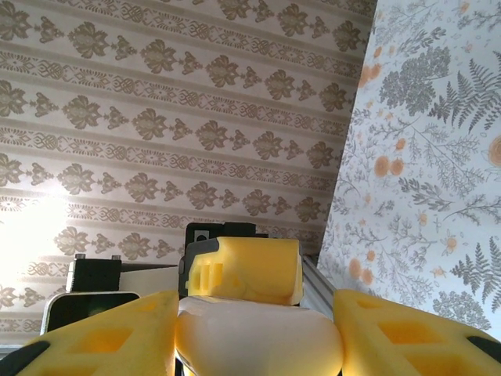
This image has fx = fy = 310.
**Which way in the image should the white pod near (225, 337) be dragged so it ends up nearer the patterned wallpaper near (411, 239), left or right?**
Right.

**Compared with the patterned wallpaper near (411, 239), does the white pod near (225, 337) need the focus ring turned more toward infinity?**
No.

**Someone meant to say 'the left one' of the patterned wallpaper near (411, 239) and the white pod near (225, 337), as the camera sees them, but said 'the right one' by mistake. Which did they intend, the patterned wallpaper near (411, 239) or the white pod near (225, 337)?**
The white pod.

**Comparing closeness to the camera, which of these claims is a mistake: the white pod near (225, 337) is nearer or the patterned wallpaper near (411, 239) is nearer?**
The patterned wallpaper is nearer.

